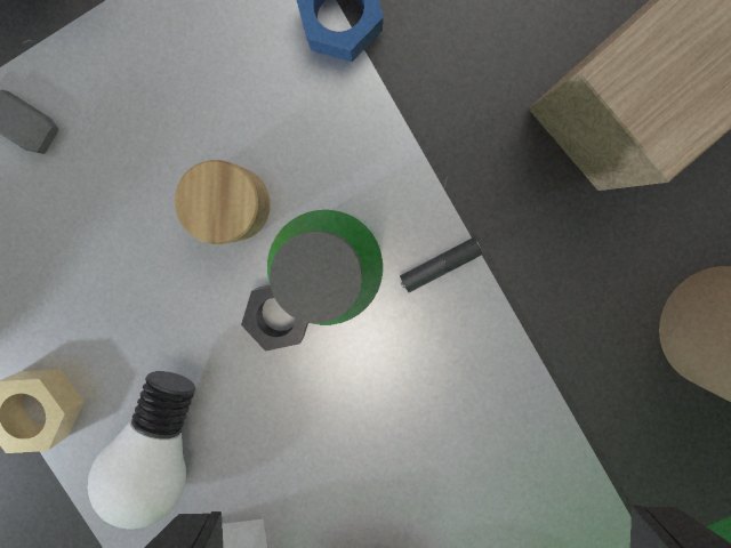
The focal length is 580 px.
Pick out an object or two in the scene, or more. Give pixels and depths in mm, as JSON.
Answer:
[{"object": "nut", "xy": [260, 327], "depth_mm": 301}, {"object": "bottle", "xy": [324, 267], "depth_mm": 188}, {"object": "bulb", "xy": [144, 457], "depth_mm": 282}, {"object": "block", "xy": [645, 95], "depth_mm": 230}, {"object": "battery", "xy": [441, 265], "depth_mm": 300}, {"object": "cylinder", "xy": [222, 202], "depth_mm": 274}]

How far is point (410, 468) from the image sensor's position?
32.2 cm

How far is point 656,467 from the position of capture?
322 mm

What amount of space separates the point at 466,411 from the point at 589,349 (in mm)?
75

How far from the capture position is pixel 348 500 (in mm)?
324

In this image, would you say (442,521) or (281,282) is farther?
(442,521)

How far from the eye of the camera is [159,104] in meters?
0.304

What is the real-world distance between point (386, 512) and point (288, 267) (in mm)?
196

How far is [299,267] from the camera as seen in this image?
188mm

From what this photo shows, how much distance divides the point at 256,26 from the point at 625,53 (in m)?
0.179

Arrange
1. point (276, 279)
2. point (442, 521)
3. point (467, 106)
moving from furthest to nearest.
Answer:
point (442, 521) → point (467, 106) → point (276, 279)

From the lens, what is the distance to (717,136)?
23.1 cm

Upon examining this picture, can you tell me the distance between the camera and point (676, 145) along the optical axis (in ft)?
0.759

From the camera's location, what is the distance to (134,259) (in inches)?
12.29

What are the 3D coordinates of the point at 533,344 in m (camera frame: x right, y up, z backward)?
(0.092, -0.038, -0.316)

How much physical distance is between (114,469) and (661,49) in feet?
0.998

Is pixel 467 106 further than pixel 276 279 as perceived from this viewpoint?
Yes

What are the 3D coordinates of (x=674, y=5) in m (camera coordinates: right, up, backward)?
(0.121, 0.105, -0.226)
